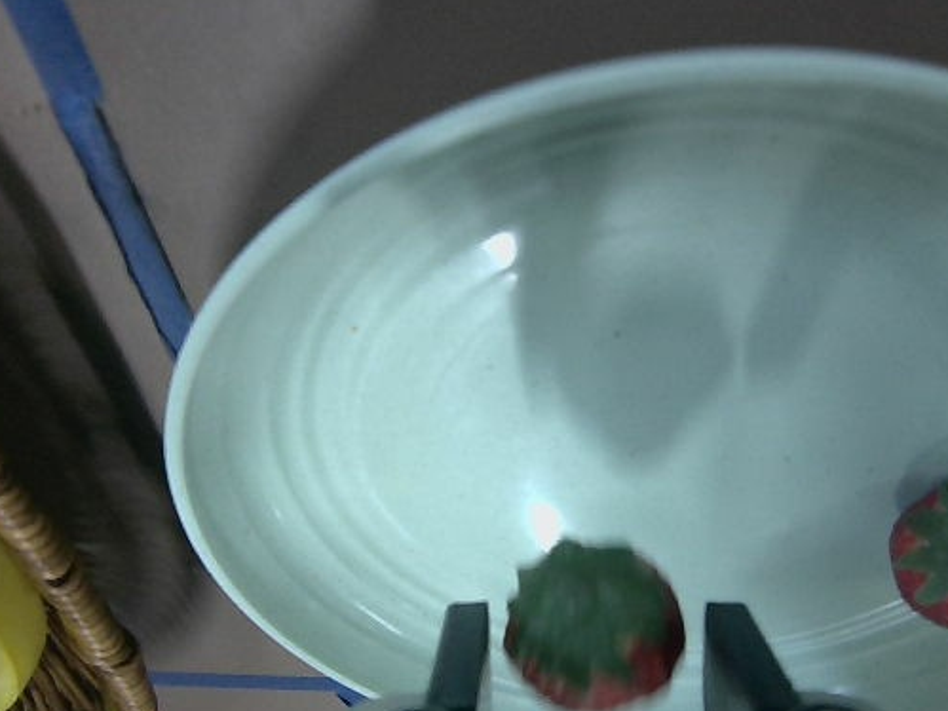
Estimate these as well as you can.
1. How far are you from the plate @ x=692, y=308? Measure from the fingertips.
Close to 62 millimetres.
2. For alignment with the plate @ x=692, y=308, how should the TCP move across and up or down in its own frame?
You'd move 15 millimetres right and 60 millimetres up.
